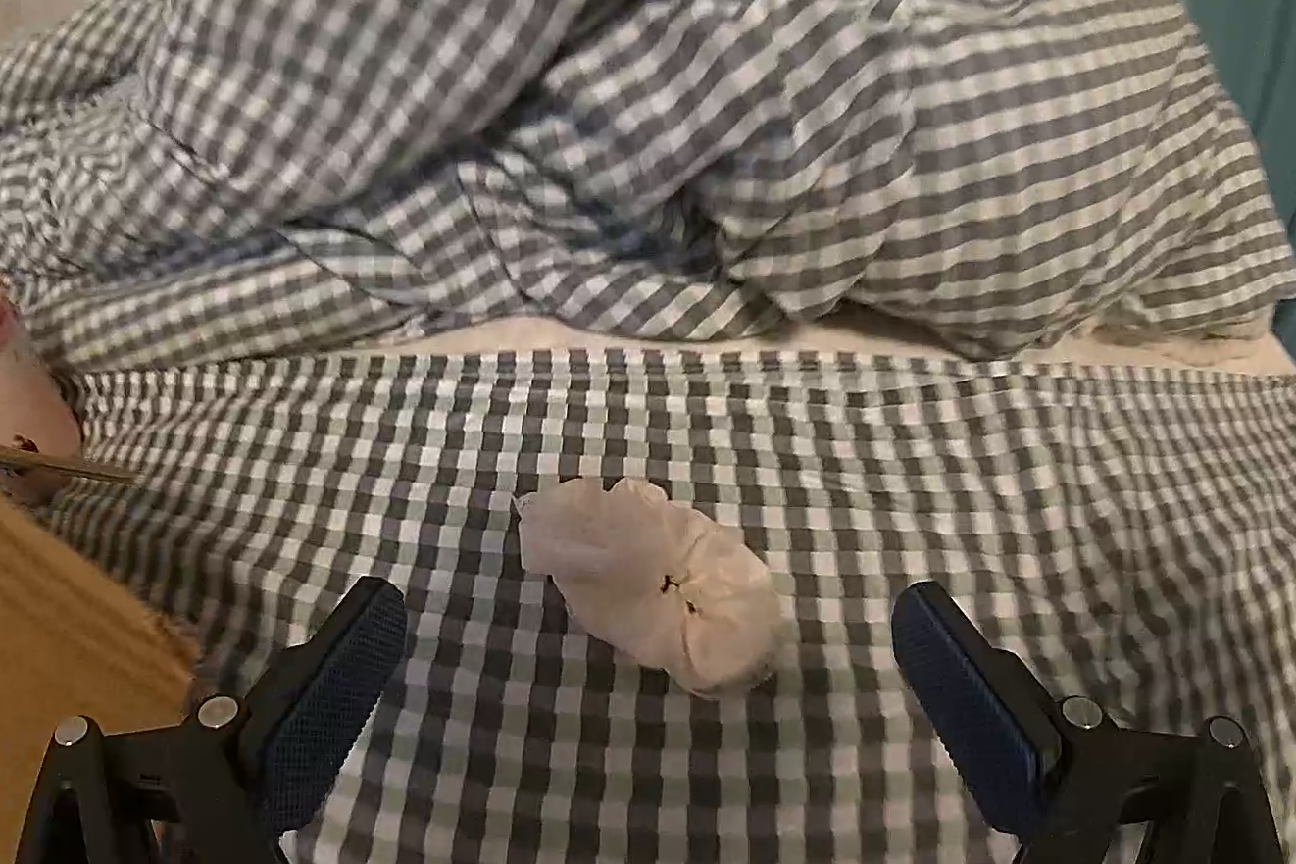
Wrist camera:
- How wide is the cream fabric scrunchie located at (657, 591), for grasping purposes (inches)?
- Approx. 2.2 inches
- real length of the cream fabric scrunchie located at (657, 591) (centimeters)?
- Approx. 10.6 centimeters
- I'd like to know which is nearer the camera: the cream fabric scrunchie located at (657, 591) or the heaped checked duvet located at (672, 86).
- The cream fabric scrunchie
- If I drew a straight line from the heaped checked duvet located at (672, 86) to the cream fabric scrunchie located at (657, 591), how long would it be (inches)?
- Approx. 7.7 inches
